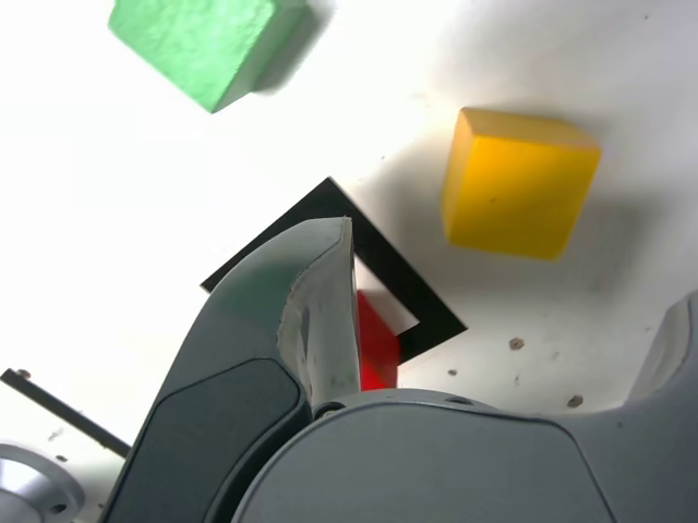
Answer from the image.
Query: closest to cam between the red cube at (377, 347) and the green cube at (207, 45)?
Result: the green cube
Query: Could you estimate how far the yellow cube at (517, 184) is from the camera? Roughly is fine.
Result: 5 inches
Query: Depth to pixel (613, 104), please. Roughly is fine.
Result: 6 inches
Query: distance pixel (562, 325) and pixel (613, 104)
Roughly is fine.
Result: 4 inches
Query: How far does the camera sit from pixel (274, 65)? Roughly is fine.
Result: 7 inches
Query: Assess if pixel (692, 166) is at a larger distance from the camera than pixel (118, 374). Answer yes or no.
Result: no
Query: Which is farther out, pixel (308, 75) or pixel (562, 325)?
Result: pixel (562, 325)
